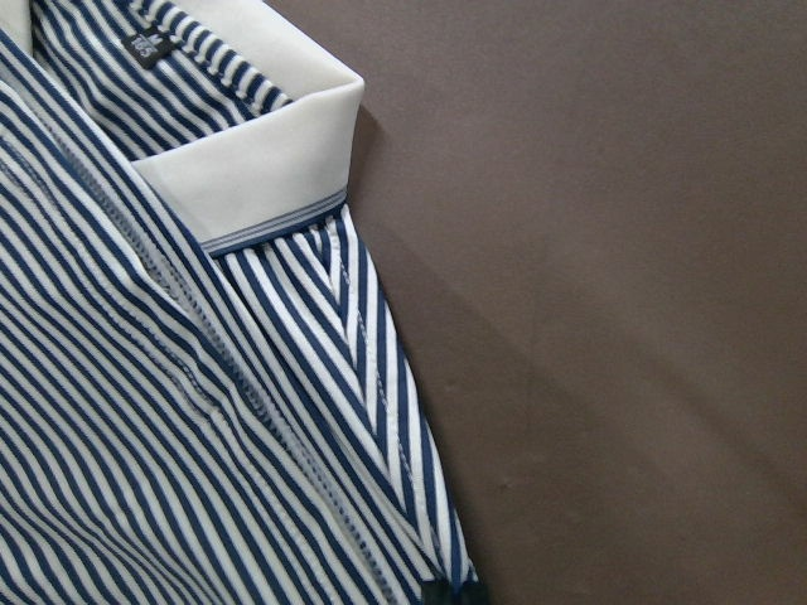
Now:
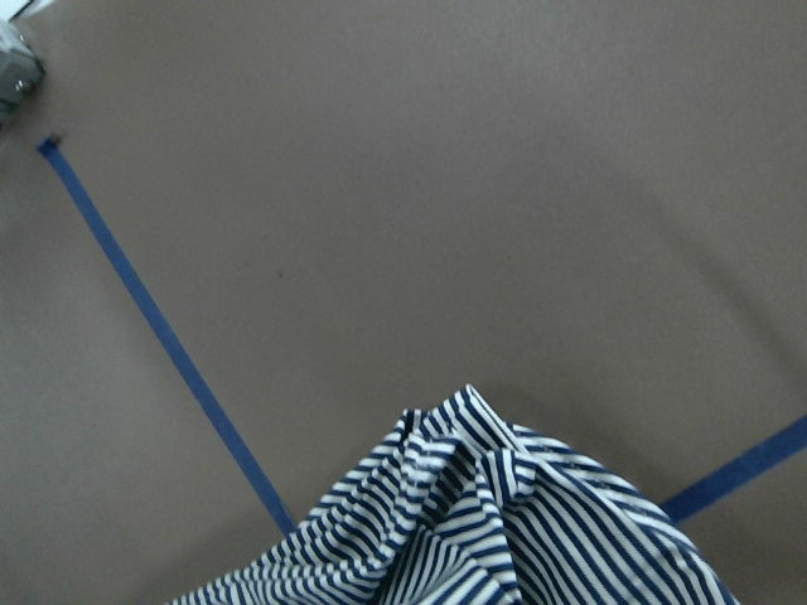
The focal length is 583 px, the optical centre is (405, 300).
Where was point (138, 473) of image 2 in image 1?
out of view
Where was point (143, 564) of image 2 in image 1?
out of view
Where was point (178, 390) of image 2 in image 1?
out of view
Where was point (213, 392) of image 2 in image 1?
out of view
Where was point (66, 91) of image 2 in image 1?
out of view
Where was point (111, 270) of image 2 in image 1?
out of view
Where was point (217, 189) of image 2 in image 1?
out of view
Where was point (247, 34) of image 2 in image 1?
out of view
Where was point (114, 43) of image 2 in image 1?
out of view
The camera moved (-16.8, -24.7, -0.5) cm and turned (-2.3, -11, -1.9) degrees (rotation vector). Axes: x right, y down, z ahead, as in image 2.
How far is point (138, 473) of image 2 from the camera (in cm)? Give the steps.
Same point in image 1: out of view, so can't triangulate
Depth ~ 31.2 cm
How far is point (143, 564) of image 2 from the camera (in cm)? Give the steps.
Same point in image 1: out of view, so can't triangulate
Depth ~ 31.0 cm
